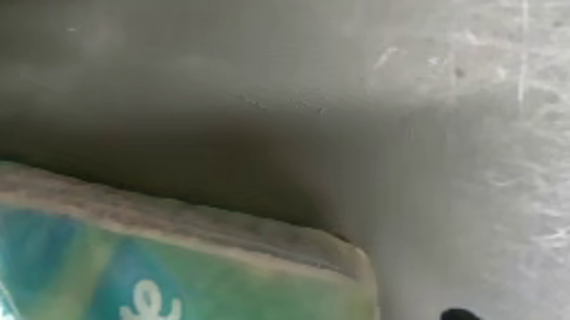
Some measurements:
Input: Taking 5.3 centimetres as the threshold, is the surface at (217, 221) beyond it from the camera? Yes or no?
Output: yes
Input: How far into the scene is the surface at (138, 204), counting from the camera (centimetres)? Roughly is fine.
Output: Depth: 12 centimetres.
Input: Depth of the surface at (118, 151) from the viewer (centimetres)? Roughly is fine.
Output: Looks like 13 centimetres.
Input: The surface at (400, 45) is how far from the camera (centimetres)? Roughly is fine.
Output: Depth: 12 centimetres.
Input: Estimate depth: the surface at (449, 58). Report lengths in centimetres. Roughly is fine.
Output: About 12 centimetres.
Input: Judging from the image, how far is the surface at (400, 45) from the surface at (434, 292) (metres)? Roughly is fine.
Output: Approximately 0.04 metres.
